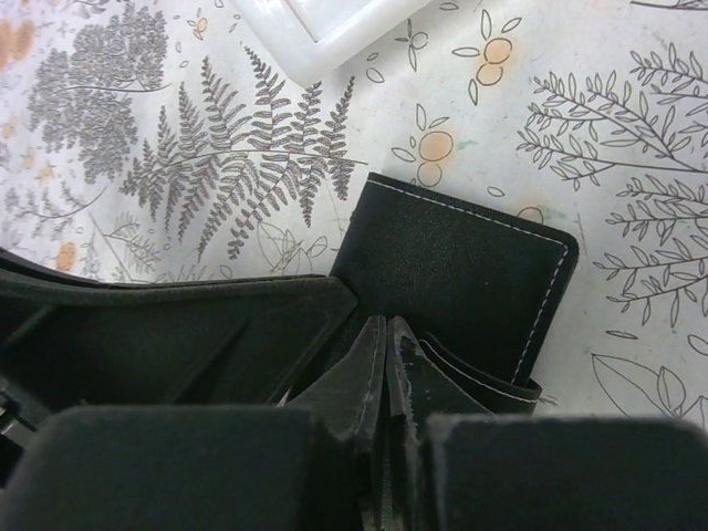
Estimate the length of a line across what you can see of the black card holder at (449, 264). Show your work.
Actual size ≈ 7.3 cm
Opposite edges: (335, 264), (547, 329)
Size in pixels = √((547 - 335)² + (329 - 264)²) = 222 px
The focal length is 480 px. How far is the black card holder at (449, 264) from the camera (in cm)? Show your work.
Depth = focal length × actual size / size in pixels = 480 × 7.3 / 222 = 15.8 cm
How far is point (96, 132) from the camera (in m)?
0.281
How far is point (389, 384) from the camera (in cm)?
9.2
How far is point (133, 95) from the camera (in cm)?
26.5
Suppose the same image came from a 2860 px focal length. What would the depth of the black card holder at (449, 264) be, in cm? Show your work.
Depth = focal length × actual size / size in pixels = 2860 × 7.3 / 222 = 94.0 cm
